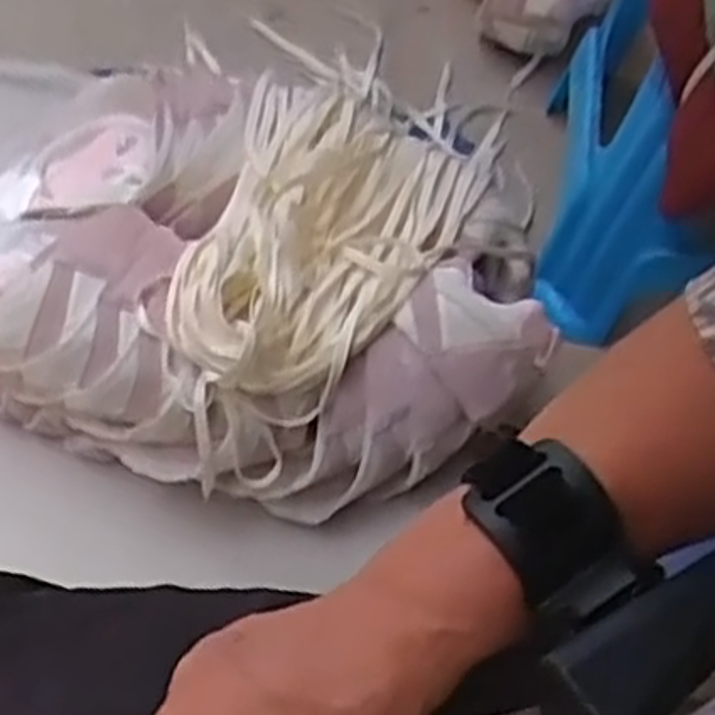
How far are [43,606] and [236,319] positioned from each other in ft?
1.085

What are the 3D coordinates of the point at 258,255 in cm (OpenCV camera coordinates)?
(-6.9, -6.8, 78.1)

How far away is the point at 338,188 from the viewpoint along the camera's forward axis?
83.8 cm

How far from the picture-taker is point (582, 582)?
34.1 cm

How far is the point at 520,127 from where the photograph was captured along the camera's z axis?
1149 mm

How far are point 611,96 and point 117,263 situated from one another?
1.937 ft

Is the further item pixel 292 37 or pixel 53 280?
pixel 292 37

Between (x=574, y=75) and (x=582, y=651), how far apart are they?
88.0 cm

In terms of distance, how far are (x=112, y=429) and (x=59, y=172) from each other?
0.907 ft

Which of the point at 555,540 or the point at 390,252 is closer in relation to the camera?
the point at 555,540

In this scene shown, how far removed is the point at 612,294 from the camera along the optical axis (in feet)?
3.214

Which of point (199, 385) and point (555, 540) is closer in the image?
point (555, 540)

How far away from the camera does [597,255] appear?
0.949 metres

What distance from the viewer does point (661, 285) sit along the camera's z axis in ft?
3.150

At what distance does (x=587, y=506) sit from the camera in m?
0.338

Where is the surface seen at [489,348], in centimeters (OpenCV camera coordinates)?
(8.9, -0.4, 79.0)

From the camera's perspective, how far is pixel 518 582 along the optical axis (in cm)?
33.7

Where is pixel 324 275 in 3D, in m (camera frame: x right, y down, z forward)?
(-0.024, -0.055, 0.801)

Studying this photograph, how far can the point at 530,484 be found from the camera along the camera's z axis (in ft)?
1.116

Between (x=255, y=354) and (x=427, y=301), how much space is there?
131mm

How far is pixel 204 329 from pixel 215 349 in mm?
15

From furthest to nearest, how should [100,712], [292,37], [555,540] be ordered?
[292,37]
[100,712]
[555,540]

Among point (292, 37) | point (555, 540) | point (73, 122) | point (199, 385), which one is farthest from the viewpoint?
point (292, 37)
